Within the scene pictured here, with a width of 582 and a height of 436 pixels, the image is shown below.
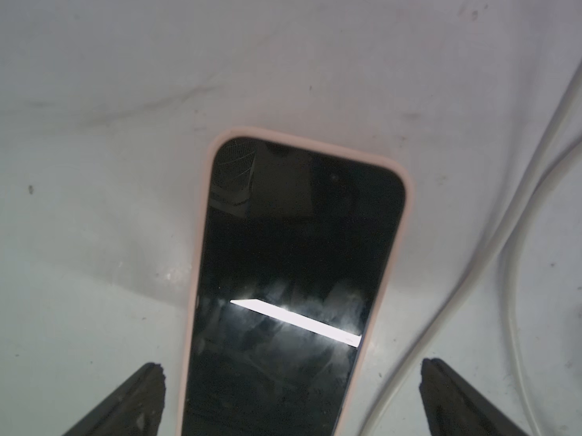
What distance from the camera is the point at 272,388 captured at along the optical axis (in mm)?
122

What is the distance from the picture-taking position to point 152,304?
111mm

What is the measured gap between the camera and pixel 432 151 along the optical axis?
10.1cm

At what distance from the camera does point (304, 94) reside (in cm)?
9.3

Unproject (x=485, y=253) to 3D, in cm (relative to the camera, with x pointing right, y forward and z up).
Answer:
(8.1, 11.4, -1.4)

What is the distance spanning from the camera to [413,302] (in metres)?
0.119

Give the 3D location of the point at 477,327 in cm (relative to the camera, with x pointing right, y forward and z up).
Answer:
(8.5, 12.4, -4.7)

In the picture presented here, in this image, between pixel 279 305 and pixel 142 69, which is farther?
pixel 279 305

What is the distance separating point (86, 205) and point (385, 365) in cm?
14.4

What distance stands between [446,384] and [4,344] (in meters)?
0.175

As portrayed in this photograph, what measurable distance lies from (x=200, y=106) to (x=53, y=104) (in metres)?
0.049

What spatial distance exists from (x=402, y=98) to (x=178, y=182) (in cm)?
8.5

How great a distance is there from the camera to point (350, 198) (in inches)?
4.03

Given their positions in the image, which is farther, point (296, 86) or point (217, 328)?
point (217, 328)

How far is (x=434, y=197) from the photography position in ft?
0.347

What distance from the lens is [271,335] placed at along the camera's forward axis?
0.382 ft

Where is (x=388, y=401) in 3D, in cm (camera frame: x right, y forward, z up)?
(4.9, 13.3, -8.6)

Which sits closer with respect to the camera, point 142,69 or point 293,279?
point 142,69

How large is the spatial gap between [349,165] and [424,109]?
0.104 ft

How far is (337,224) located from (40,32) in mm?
116

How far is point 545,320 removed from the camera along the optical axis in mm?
126
